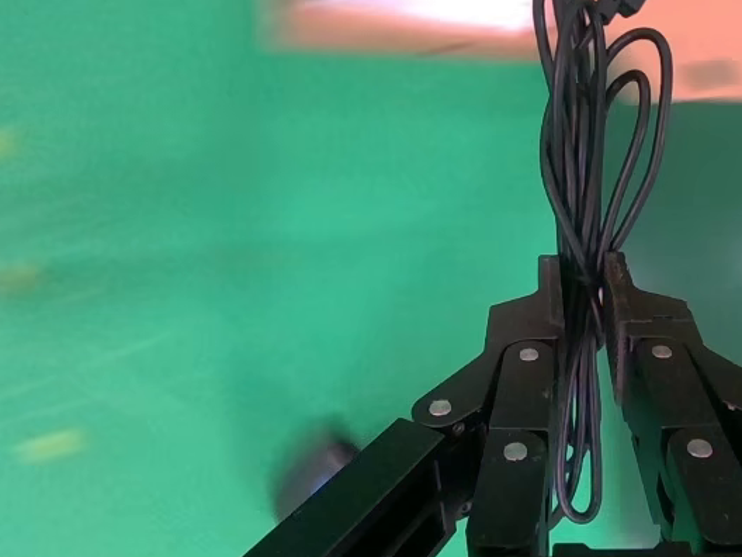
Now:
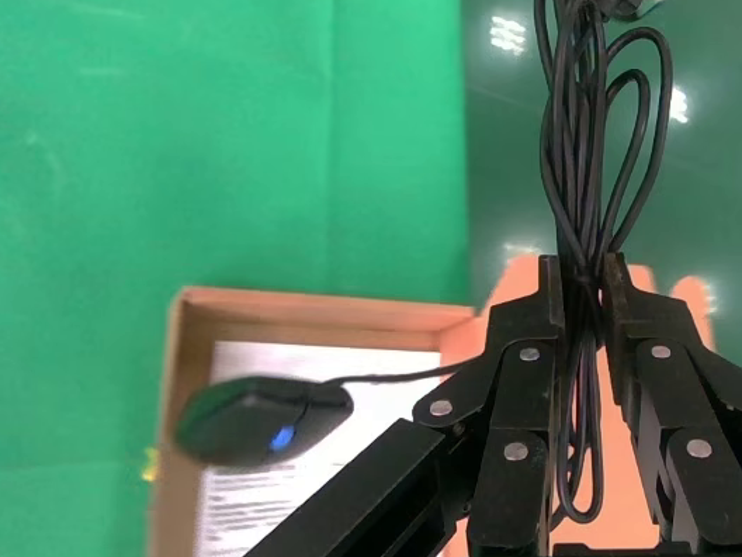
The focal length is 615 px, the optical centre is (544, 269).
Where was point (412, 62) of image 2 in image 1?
out of view
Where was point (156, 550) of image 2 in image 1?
out of view
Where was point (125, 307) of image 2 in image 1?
out of view
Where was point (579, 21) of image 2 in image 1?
moved
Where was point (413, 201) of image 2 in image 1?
out of view
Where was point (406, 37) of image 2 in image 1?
out of view
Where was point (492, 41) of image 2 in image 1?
out of view
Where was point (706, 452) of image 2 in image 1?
on the gripper
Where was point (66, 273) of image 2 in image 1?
out of view
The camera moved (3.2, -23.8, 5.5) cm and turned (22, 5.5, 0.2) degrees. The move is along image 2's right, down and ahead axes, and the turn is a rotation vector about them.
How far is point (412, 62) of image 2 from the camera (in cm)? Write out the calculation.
Match in image 1: out of view, so can't triangulate
Estimated depth ≈ 51.4 cm
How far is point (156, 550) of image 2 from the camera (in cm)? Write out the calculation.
Match in image 1: out of view, so can't triangulate
Estimated depth ≈ 30.7 cm
